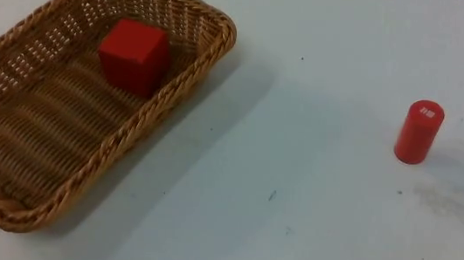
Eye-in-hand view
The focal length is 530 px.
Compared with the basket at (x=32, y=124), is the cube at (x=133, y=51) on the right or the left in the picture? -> Right.
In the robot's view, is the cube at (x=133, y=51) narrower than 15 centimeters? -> Yes.
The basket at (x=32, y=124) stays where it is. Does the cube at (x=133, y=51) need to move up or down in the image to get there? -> Down.
